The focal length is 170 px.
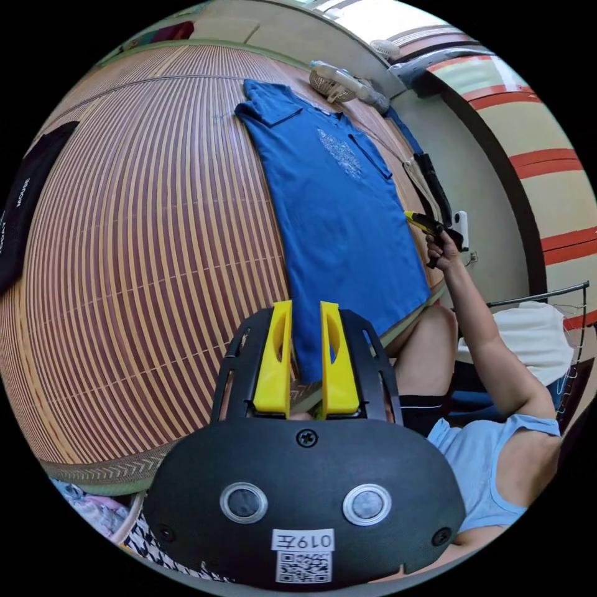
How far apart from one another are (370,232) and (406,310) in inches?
12.73

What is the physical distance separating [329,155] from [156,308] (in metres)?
0.638

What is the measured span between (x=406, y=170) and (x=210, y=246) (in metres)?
1.562

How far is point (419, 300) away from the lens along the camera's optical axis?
0.674m

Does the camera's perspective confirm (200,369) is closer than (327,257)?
Yes

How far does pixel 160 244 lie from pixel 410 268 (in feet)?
2.750

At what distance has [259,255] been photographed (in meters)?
0.295

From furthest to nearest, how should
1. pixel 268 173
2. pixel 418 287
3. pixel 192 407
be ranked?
1. pixel 418 287
2. pixel 268 173
3. pixel 192 407

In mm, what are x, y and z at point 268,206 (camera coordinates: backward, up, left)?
(-311, 192, 65)

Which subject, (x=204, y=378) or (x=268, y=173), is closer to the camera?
(x=204, y=378)

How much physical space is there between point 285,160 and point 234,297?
348 mm

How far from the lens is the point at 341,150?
1.644ft

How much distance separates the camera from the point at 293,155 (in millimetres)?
355

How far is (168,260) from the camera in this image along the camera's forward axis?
20.9 centimetres

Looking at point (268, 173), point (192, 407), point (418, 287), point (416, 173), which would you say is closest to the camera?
point (192, 407)

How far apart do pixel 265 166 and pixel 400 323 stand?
2.186 feet

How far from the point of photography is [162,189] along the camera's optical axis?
198 mm

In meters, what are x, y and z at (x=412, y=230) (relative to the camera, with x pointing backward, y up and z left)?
(-0.767, 0.391, -0.592)

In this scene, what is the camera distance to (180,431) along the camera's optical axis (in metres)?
0.190

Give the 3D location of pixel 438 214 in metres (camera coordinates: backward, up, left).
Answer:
(-0.978, 0.682, -1.052)

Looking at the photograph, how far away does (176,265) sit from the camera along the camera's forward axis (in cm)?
21.5

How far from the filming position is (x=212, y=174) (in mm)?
246
